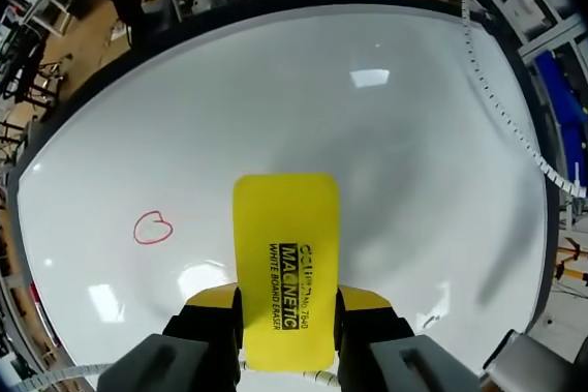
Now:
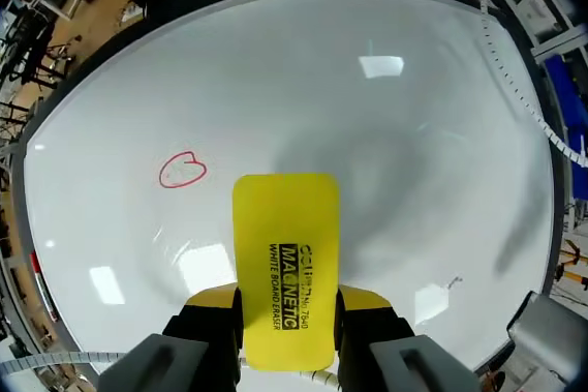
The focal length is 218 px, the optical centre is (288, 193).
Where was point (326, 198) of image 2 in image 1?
moved
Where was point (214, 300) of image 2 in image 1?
on the gripper
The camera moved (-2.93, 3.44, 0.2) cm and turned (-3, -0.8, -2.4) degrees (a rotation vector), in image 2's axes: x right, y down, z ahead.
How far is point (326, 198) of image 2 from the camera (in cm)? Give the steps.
Same point in image 1: it moved, so can't triangulate
Estimated depth ≈ 8.8 cm
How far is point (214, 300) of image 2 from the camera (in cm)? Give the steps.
Same point in image 1: it moves with the camera, so can't triangulate
Estimated depth ≈ 7.9 cm
